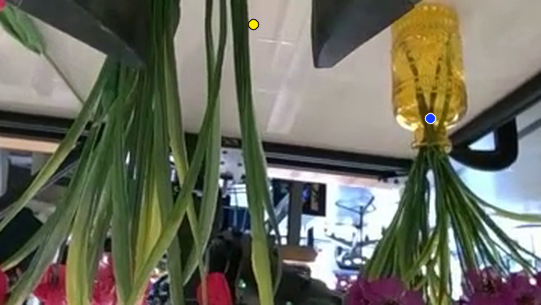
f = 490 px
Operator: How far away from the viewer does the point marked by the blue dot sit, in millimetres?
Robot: Somewhere near 407 mm.
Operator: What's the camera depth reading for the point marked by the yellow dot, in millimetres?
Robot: That's 482 mm.
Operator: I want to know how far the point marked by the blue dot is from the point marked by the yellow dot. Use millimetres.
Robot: Looks like 195 mm.
